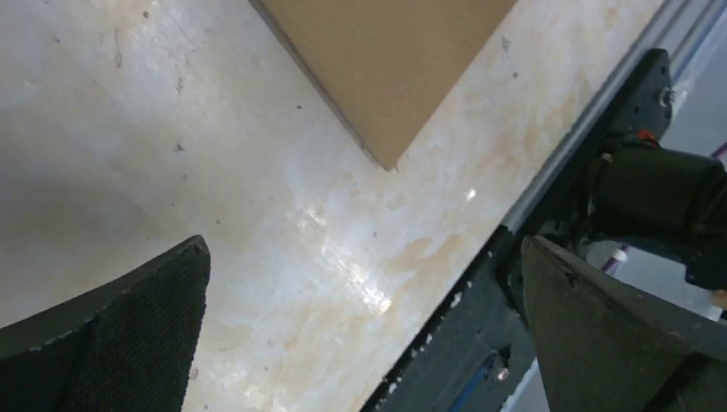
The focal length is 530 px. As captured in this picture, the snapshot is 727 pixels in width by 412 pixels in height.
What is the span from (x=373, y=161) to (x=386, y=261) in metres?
0.05

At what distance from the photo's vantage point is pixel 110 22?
5.09 inches

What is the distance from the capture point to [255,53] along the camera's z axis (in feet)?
0.52

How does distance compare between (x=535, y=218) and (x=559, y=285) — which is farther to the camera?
(x=535, y=218)

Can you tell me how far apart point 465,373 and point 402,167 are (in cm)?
14.4

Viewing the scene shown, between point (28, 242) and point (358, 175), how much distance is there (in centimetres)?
11.0

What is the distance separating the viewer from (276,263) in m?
0.19

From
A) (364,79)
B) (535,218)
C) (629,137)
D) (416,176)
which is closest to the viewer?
(364,79)

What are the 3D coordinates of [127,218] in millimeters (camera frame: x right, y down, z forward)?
(-66, 3, 148)

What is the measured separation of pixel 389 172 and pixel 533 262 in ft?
0.29

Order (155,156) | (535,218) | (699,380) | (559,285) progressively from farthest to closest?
(535,218) → (155,156) → (559,285) → (699,380)

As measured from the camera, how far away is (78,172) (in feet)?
0.45

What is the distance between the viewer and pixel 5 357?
2.73 inches

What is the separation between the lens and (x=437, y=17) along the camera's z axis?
8.05 inches

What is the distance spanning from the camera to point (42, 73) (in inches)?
4.85

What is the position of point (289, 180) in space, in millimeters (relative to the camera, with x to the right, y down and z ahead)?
(-25, -9, 182)

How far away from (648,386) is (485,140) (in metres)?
0.18

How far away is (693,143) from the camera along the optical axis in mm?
453

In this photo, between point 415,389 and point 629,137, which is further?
point 629,137

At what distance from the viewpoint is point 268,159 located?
17.4 centimetres

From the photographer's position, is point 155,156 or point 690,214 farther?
point 690,214

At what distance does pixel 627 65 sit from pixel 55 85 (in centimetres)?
32.4

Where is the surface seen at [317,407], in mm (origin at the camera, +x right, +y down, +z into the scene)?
(-19, 86, 229)
